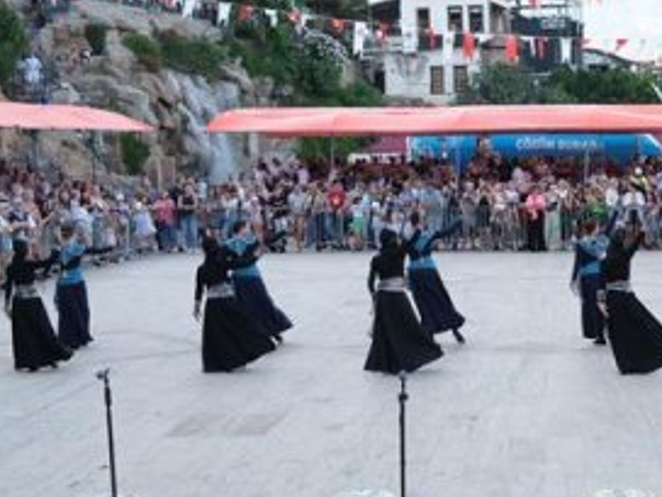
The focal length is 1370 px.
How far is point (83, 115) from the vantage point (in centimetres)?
3517

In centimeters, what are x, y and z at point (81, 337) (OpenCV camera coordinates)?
(-317, 117, 1853)

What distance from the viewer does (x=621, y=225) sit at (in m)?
15.5

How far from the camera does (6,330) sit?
20944 millimetres

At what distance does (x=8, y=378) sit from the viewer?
1653 cm

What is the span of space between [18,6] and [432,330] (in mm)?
36822

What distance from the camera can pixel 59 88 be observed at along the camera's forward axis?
154ft

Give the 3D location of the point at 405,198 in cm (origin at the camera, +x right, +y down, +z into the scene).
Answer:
(167, -111, 3077)

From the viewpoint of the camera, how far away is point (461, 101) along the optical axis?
76554 mm

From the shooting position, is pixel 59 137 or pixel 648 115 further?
pixel 59 137

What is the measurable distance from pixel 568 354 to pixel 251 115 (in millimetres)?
23393

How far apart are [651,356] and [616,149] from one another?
27.3 metres

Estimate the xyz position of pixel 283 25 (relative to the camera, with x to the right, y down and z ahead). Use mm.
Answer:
(-1967, -9905, 63246)

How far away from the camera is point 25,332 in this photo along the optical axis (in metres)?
16.8

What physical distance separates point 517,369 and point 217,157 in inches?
1541

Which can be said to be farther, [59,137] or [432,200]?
[59,137]

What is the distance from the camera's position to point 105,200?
3378 cm

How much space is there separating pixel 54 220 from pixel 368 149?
26.1 m

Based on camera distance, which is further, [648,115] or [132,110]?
[132,110]

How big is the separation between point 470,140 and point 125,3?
19.0 metres

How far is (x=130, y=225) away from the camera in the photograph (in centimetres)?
3319
